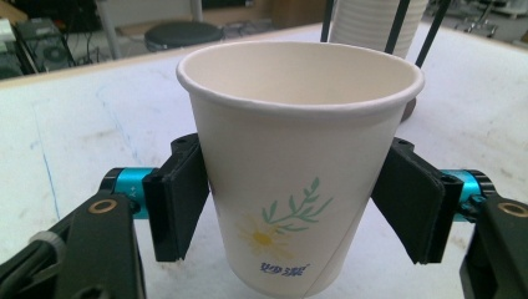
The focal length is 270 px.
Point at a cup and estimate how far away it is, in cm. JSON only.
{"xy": [292, 188], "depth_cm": 6.7}
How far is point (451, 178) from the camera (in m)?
0.068
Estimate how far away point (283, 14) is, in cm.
247.5
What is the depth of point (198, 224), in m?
0.160
